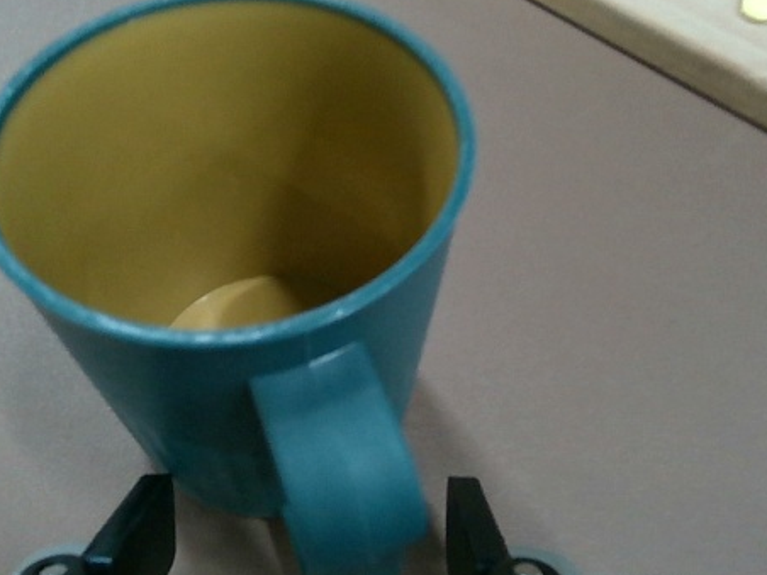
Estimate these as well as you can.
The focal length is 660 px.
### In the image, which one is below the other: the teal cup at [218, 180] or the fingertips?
The fingertips.

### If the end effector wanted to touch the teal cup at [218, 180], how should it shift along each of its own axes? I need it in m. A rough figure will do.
0.02 meters left, 0.09 meters up, 0.01 meters forward.

